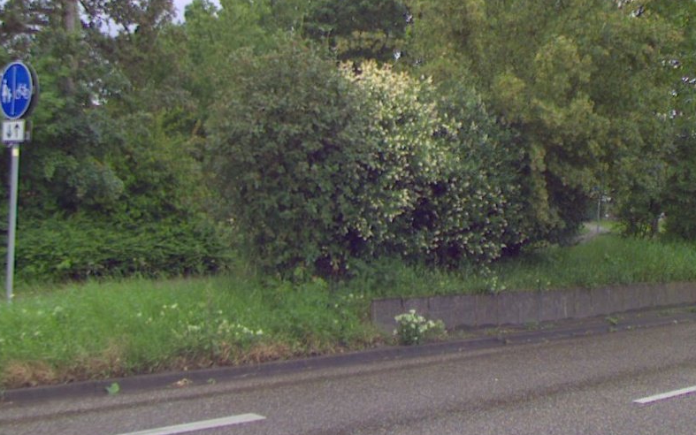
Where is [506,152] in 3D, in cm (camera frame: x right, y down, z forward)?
(240, -95, 1331)

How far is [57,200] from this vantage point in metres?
18.4

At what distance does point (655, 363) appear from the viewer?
10043mm

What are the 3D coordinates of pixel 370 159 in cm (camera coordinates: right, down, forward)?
(31, -75, 1186)

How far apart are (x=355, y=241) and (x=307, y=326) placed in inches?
123

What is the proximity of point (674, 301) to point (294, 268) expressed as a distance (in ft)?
27.6

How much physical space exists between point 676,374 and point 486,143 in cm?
474

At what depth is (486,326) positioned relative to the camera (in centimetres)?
1246

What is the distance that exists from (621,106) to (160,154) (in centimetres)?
968

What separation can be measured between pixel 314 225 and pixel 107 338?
3729 millimetres

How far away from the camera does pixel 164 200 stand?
776 inches

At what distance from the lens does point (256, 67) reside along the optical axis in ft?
39.1

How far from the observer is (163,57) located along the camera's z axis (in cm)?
2531

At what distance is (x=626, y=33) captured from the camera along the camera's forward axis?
14.0 metres

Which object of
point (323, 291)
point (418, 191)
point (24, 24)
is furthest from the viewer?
point (24, 24)

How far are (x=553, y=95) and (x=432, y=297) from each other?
4074 mm

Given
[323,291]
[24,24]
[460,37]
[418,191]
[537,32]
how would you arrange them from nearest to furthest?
[323,291] < [418,191] < [460,37] < [537,32] < [24,24]

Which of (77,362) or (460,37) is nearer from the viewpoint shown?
(77,362)

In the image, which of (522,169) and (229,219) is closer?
(229,219)

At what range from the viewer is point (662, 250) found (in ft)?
55.1

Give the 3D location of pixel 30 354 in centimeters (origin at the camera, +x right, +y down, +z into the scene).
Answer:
(-289, 120, 796)

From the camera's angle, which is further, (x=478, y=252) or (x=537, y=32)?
(x=537, y=32)

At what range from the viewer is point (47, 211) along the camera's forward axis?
17.9 meters
